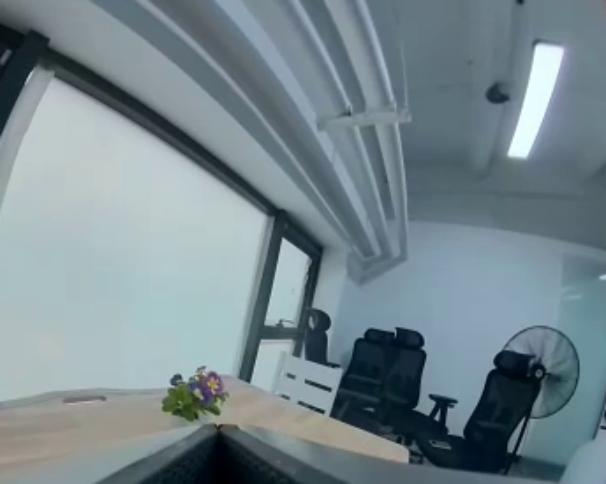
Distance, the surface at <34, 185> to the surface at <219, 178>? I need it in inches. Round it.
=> About 37 inches.
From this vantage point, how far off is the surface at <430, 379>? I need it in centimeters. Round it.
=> About 282 centimeters.
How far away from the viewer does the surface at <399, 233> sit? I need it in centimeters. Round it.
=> About 265 centimeters.
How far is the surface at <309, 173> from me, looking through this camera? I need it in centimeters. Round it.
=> About 177 centimeters.
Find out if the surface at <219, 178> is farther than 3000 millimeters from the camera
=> No.
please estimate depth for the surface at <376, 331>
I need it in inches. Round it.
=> About 113 inches.
